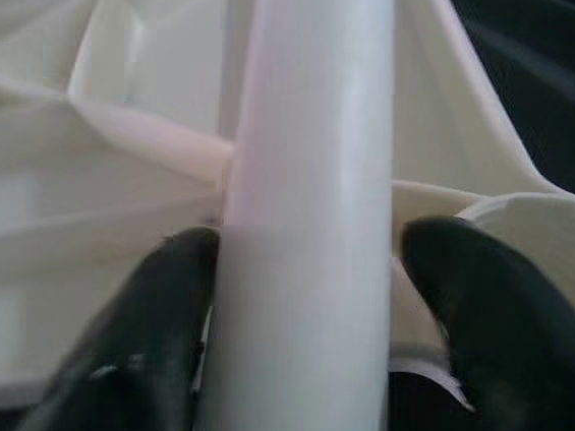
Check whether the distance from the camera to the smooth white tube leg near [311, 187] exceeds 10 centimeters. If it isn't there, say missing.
No
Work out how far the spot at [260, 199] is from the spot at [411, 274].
3.9 centimeters
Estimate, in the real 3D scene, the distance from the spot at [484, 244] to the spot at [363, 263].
2.4 centimeters
